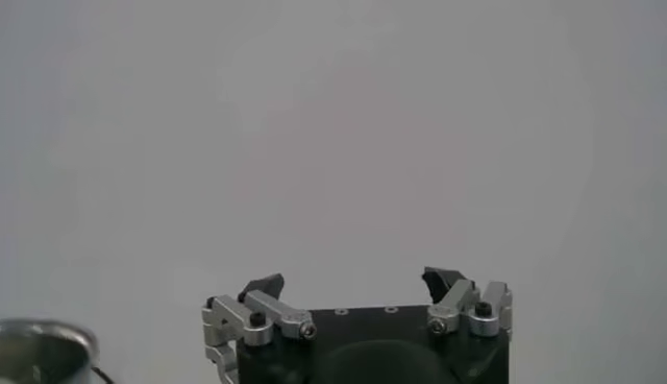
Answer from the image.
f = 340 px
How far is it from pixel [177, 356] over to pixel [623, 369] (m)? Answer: 0.652 m.
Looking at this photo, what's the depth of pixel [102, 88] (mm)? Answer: 589 mm.
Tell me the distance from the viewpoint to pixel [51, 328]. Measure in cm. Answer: 33.1 cm.
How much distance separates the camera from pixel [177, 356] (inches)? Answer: 22.3 in.
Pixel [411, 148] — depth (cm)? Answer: 49.2 cm.
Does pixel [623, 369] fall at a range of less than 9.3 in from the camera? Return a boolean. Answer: False
